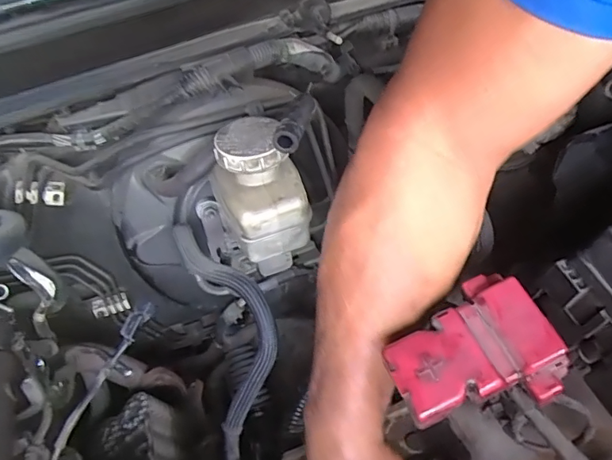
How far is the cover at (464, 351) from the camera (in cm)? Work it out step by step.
Edges: (402, 397), (548, 320)
Physical size ≈ 10.2 cm
Size in pixels = √((548 - 402)² + (397 - 320)²) = 165 px
Focal length ≈ 490 px
Distance = focal length · physical size / size in pixels = 490 · 10.2 / 165 = 30.3 cm
